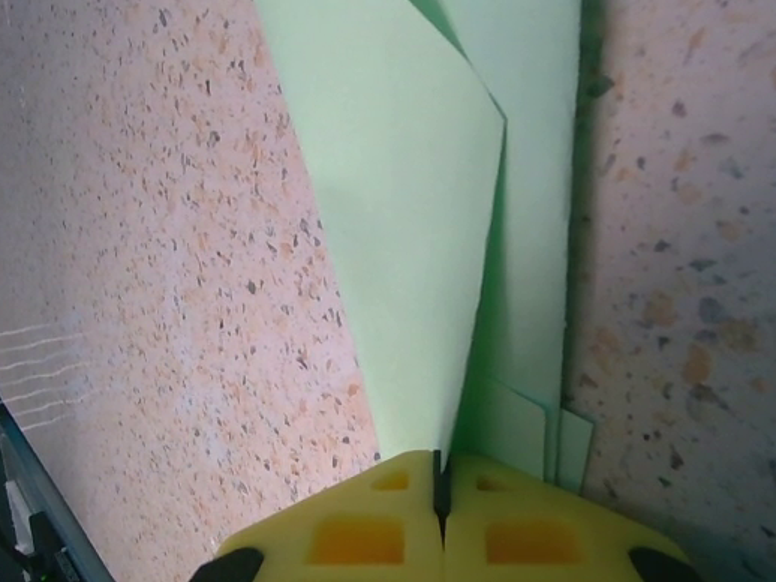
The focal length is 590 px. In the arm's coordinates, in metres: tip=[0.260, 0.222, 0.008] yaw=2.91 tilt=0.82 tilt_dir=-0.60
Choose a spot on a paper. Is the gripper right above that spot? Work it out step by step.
Paper: pixel (420, 20)
Where the gripper would land: (461, 476)
Offset right in the image ≈ -0.004 m
Offset up in the image ≈ 0.071 m
Image right, in the arm's axes = (cos(yaw), sin(yaw)) = (cos(2.91), sin(2.91)) = (-0.973, 0.230)
Image up, in the arm's axes = (-sin(yaw), cos(yaw)) = (-0.230, -0.973)
Move = offset right × image right + offset up × image up = -0.004 × (-0.973, 0.230) + 0.071 × (-0.230, -0.973) = (-0.012, -0.070) m
New position = tip + move = (0.260, 0.222) + (-0.012, -0.070) = (0.248, 0.152) m
Length of the move = √((-0.012)² + (-0.070)²) = 0.071 m
Lined up (within 0.02 m)? 0.071 ≥ 0.02, so no
